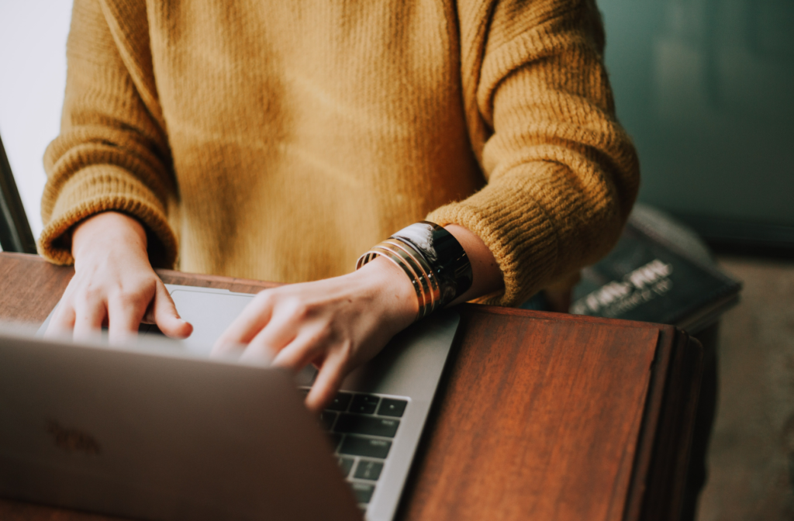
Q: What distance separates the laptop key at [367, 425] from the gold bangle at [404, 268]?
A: The direct distance between the laptop key at [367, 425] and the gold bangle at [404, 268] works out to 12.2 cm.
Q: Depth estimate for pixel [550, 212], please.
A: In camera coordinates, pixel [550, 212] has a depth of 58.0 cm.
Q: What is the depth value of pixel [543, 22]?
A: Seen from the camera, pixel [543, 22] lies at a depth of 63.6 cm.
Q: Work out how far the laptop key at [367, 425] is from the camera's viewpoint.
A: From the lens, the laptop key at [367, 425] is about 45.1 cm away.
